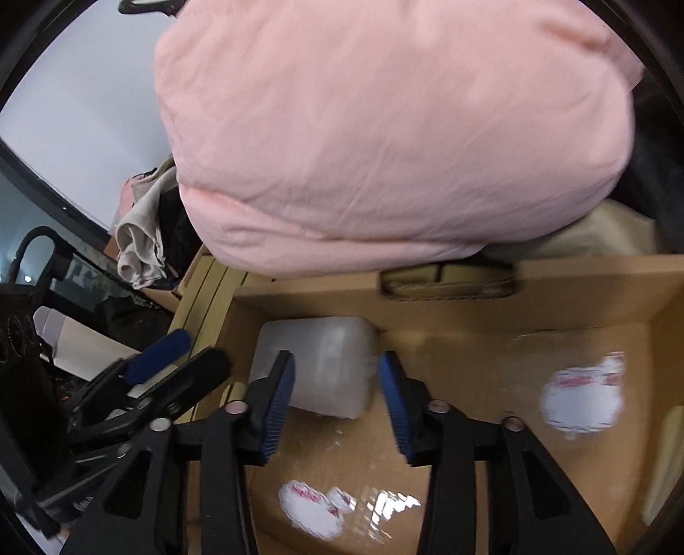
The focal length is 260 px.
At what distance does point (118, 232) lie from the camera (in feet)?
1.290

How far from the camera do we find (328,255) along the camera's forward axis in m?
0.169

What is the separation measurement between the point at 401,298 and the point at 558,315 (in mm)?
90

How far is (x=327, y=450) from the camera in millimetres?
165

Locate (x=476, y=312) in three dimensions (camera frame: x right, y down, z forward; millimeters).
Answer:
(73, 12, 124)

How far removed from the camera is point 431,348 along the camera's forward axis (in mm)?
161

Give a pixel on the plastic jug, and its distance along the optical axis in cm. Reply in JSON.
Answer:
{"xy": [316, 367], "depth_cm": 15.7}

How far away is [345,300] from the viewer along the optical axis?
15.1 cm

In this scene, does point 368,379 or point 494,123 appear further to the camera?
point 368,379

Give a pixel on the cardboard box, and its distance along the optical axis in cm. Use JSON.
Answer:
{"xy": [449, 308], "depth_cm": 12.8}

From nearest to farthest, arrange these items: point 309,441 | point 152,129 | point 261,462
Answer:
1. point 261,462
2. point 309,441
3. point 152,129

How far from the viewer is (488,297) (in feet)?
0.360

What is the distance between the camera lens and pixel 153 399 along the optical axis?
0.276 feet

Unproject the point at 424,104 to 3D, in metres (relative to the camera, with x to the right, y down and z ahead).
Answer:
(0.032, -0.068, 0.075)

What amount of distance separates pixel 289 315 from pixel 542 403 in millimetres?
180

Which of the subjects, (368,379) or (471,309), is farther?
(368,379)

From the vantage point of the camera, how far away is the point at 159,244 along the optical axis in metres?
0.425

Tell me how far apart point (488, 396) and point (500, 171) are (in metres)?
0.122

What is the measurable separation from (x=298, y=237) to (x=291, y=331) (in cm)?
6.5
